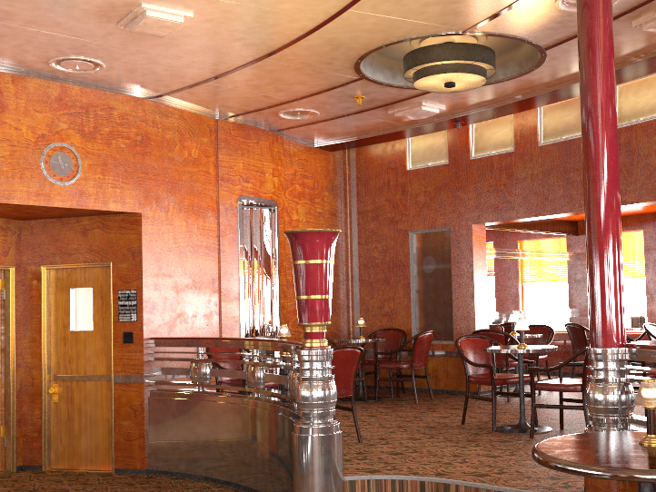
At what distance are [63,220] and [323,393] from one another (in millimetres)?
4013

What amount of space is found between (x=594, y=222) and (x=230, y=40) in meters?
3.22

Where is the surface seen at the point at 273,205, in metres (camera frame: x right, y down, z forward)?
(-0.63, -0.46, 9.34)

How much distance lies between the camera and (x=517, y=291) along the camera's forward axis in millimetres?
10450

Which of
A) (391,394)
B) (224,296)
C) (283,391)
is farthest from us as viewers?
(391,394)

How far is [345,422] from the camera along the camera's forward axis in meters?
7.71

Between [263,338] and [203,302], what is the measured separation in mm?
1520

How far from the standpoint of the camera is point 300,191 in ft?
32.9

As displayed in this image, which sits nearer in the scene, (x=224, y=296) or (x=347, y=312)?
(x=224, y=296)

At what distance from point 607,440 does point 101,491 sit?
4.98 meters

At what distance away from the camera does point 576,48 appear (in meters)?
6.63

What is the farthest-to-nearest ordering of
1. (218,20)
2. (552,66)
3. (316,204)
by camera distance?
1. (316,204)
2. (552,66)
3. (218,20)

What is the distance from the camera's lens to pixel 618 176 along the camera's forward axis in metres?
4.62

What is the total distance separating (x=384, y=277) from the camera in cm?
1056

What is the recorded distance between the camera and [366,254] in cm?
1077

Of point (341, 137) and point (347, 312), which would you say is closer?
point (341, 137)

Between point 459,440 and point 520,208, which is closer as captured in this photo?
point 459,440

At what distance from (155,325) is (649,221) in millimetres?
6790

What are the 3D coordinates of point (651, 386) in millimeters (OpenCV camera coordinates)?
(1264, 549, 3087)

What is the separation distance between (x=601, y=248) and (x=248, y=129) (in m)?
5.26

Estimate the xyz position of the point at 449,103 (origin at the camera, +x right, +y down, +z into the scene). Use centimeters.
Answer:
(127, -149, 839)

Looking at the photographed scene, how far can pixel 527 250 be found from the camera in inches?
419

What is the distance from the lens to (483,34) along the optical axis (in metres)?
6.22
